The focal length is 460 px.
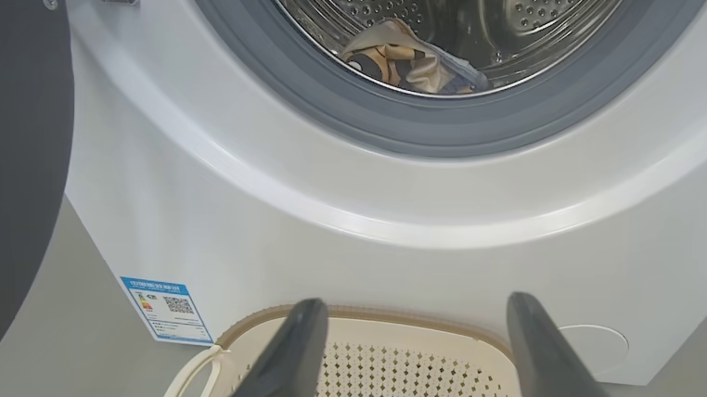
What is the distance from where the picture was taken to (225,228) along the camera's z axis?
1.293 ft

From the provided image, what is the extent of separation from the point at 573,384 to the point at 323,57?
0.34 metres

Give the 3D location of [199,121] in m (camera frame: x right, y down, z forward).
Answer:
(-0.108, -0.055, 0.348)

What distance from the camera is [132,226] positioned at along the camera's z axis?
0.41m

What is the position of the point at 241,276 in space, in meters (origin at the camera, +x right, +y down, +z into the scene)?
(-0.100, 0.073, 0.432)

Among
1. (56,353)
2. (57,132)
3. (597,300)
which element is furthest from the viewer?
(56,353)

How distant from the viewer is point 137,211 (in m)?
0.40

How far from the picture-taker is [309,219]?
37.3cm

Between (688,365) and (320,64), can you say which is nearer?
(320,64)

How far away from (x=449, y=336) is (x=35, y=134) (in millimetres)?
332

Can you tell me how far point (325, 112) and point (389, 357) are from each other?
0.814 ft

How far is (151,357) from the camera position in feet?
1.80

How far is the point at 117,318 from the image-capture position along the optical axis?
0.59 m

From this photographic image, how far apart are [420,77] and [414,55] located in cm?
2.5

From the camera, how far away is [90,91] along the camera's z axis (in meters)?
0.33

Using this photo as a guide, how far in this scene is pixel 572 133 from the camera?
301mm

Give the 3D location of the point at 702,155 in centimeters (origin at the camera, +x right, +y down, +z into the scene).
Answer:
(23.5, -3.1, 27.2)

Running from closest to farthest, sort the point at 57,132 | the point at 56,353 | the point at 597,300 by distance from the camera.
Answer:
the point at 57,132, the point at 597,300, the point at 56,353

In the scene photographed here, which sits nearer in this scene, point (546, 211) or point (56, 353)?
point (546, 211)

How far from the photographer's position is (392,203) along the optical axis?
36.7 centimetres

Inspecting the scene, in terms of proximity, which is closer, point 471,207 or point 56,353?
point 471,207

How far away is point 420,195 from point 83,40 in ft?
0.80

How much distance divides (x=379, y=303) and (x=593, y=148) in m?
0.23
